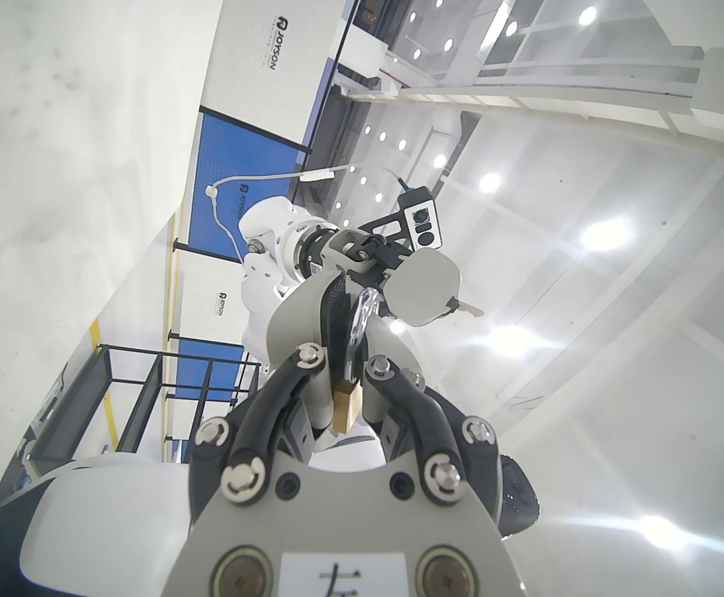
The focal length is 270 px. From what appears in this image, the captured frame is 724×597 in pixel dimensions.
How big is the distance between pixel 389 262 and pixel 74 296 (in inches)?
12.76

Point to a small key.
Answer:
[468, 308]

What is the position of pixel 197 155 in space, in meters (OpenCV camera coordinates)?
(-1.647, -1.435, 2.589)

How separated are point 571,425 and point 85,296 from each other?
5.518 m

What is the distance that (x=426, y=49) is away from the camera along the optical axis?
7985mm

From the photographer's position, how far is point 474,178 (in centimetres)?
659.1

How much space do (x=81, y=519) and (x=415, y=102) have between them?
10690 millimetres

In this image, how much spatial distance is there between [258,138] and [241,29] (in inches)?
32.83

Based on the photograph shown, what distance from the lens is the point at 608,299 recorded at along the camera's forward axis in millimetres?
3982

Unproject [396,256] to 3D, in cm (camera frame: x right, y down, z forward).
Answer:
(2.7, -3.3, 21.3)

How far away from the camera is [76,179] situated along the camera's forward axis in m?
0.201

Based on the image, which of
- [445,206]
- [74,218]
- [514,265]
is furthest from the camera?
[445,206]

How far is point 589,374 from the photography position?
393.1 cm

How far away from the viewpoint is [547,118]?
476.7 centimetres

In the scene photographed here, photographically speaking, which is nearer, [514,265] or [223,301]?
[223,301]

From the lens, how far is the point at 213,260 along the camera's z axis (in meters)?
3.393

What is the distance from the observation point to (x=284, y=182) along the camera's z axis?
2861 mm

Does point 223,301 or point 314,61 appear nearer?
point 314,61
